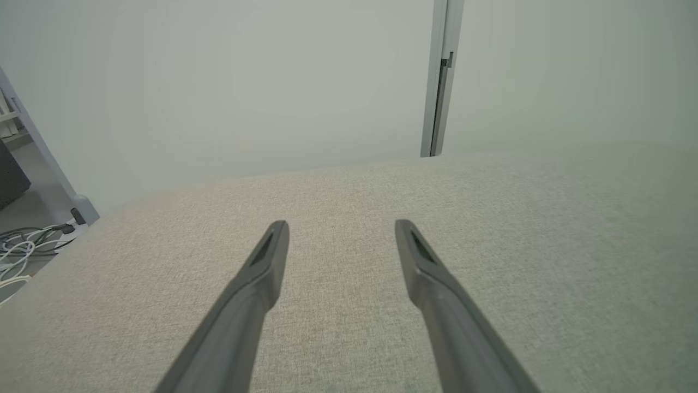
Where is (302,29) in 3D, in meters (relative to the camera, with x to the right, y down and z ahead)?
(-0.096, -0.381, 0.560)

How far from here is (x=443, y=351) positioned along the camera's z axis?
6.5cm

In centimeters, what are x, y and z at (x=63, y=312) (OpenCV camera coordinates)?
(-25.6, 9.3, 22.7)

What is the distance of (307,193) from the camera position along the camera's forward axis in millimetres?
364

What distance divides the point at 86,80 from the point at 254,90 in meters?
0.36

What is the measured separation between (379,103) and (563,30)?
18.43 inches

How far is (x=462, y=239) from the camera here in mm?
256

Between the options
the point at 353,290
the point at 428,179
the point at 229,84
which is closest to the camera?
the point at 353,290

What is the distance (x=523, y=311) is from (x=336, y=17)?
2.031 feet

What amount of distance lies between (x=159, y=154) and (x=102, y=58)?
8.97 inches

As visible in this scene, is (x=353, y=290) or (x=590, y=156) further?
(x=590, y=156)

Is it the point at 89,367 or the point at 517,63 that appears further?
the point at 517,63

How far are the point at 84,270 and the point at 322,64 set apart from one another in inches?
21.95

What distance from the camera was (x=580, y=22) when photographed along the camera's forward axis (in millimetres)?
598

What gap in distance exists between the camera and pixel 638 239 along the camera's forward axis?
9.48 inches

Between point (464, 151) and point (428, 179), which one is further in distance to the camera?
point (464, 151)

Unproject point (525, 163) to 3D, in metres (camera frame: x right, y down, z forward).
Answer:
(0.264, -0.067, 0.394)

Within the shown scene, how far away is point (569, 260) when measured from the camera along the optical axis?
0.23 m

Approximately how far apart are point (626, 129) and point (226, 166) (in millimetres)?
1148

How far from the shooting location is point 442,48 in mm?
626

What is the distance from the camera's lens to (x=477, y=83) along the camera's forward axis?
0.67 m

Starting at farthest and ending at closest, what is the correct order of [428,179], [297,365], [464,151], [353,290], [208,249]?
[464,151]
[428,179]
[208,249]
[353,290]
[297,365]

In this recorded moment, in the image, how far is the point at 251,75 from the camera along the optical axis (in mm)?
598
